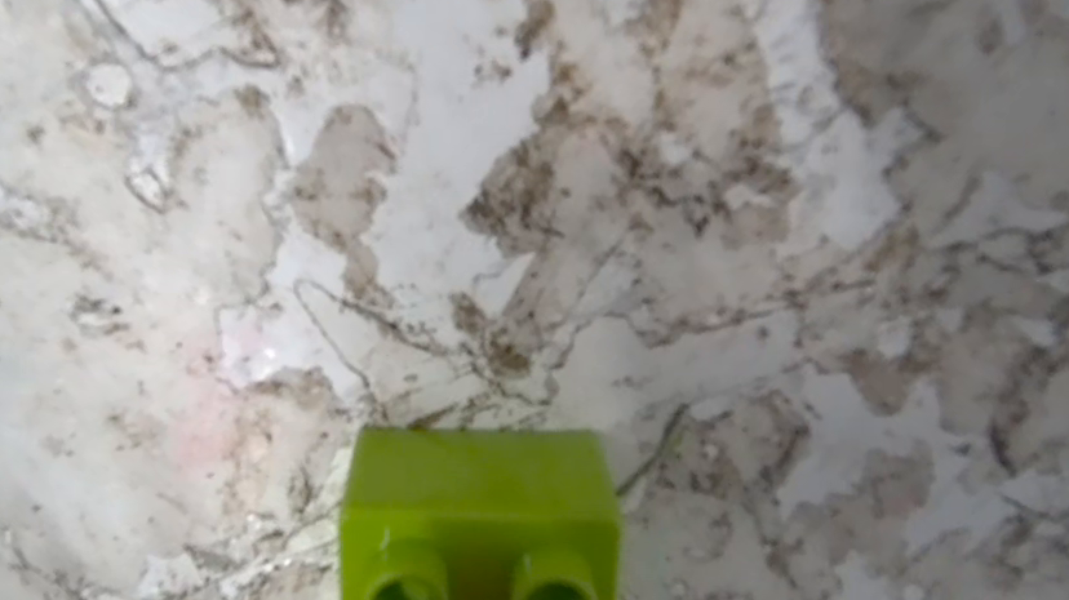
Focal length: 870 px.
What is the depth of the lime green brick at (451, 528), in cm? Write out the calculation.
Physical size ≈ 3.1 cm
Edges: (338, 527), (621, 531)
Size in the image = √((621 - 338)² + (531 - 527)²) = 283 px
Distance from the camera = focal length × physical size / size in the image = 870 × 3.1 / 283 = 9.5 cm
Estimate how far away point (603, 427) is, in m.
0.113
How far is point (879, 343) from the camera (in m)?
0.108
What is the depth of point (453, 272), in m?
0.106
